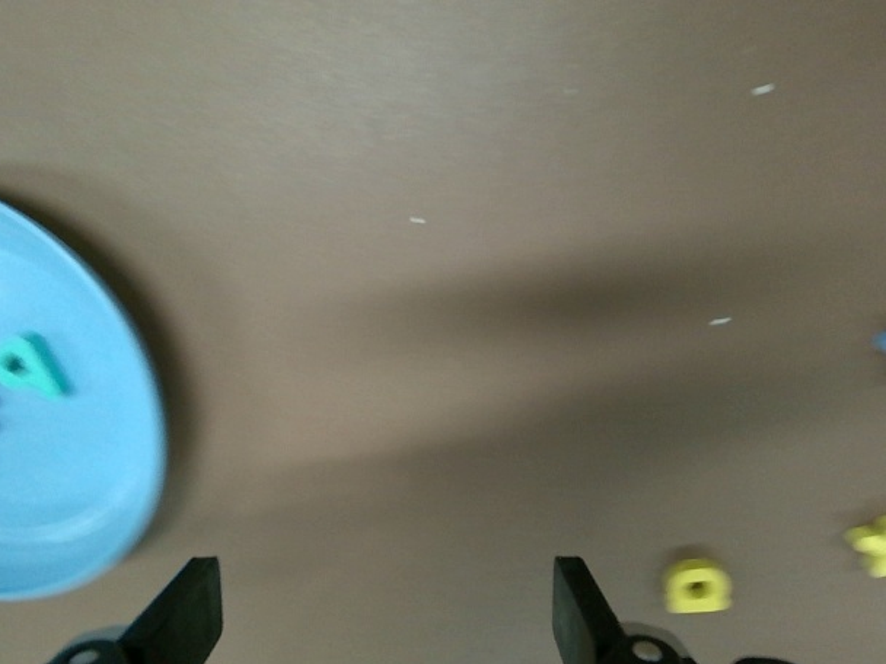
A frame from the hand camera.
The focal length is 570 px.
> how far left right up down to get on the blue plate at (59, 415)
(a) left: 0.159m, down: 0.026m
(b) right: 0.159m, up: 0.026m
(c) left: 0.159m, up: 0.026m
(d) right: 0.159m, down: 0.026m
c
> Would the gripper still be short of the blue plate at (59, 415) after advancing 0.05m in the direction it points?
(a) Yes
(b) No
a
